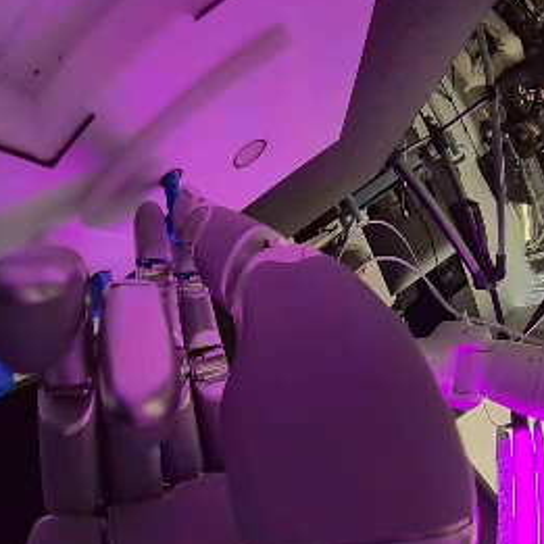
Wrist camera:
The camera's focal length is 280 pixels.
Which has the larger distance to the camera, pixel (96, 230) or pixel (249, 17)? Between pixel (96, 230) and pixel (249, 17), the one lying at greater depth is pixel (96, 230).
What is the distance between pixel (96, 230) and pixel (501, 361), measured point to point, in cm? From pixel (96, 230) to pixel (501, 361) it is 54.6 cm.
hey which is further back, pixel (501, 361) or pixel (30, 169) Seen from the camera, of pixel (501, 361) and pixel (30, 169) the further one is pixel (501, 361).
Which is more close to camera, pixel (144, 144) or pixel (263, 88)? Measured from the camera, the closer of pixel (144, 144) and pixel (263, 88) is pixel (144, 144).
